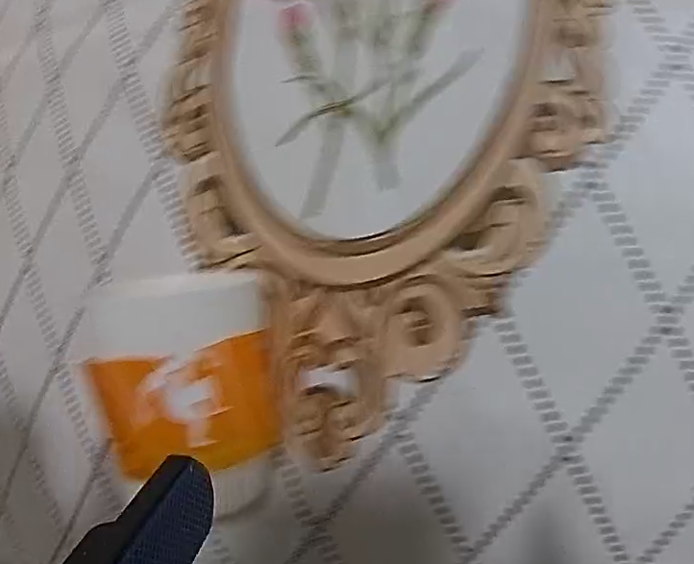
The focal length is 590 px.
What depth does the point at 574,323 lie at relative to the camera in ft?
0.695

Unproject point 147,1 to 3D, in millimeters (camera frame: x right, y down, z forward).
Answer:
(-119, -156, 295)

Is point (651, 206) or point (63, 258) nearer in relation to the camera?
point (651, 206)

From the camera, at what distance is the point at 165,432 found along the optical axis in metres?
0.198

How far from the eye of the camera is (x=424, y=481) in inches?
9.10

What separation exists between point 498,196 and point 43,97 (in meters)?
0.282

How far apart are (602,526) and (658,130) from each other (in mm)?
160

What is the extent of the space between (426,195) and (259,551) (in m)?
0.180

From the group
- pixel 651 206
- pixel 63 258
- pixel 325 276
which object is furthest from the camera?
pixel 63 258

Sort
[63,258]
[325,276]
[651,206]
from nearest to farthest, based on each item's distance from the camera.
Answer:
[651,206], [325,276], [63,258]

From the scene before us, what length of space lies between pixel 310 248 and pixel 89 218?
0.449ft

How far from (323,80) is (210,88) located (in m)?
0.061

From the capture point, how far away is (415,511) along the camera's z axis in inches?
9.14

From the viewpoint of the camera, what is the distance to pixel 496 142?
0.224 m

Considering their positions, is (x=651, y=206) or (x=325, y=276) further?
(x=325, y=276)

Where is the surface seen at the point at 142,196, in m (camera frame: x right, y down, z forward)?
(-0.105, -0.043, 0.287)

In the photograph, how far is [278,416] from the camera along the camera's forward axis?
255 millimetres

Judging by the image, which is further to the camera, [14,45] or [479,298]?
[14,45]

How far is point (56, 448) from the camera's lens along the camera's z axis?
310 mm

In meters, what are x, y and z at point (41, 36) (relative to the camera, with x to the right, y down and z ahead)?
(-0.208, -0.158, 0.329)

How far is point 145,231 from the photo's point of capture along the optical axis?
11.23 inches

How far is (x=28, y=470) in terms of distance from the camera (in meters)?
0.321

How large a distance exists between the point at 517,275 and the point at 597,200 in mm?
43
